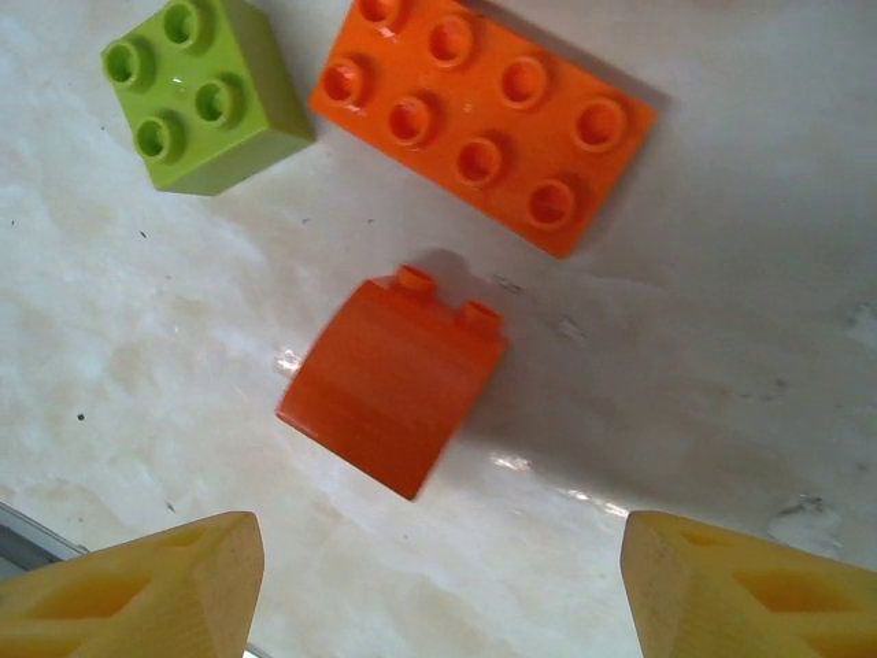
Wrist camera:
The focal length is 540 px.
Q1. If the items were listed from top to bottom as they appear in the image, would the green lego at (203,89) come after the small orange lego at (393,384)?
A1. no

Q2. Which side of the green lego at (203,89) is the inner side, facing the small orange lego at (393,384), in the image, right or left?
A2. right

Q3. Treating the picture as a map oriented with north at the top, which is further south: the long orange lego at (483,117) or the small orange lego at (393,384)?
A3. the small orange lego

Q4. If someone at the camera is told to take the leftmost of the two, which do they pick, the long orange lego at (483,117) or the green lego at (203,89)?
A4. the green lego

